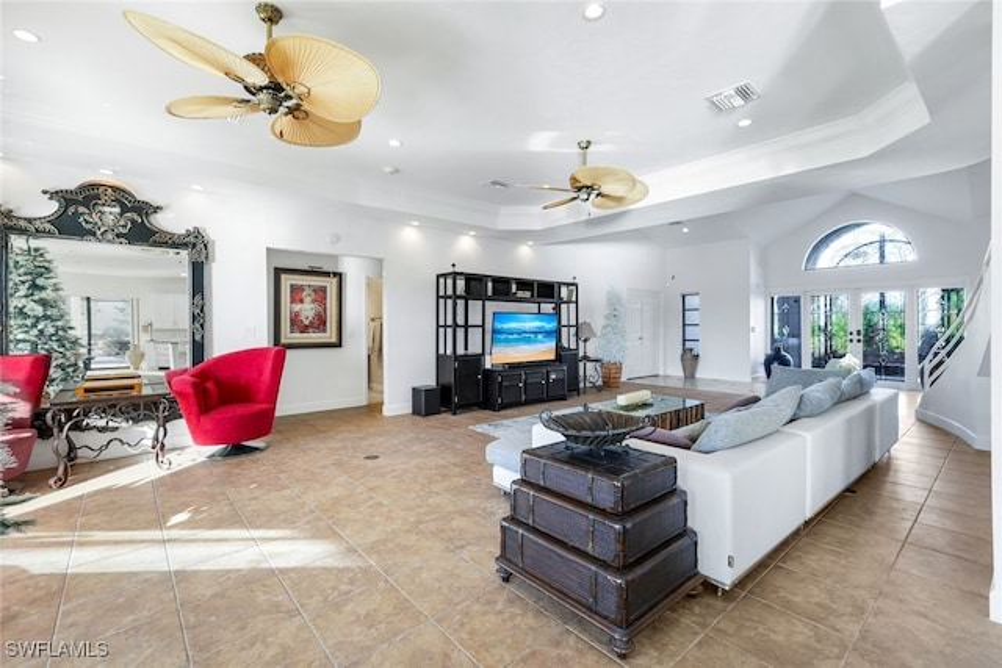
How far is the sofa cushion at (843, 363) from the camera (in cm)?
438.3
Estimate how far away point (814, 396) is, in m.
2.953
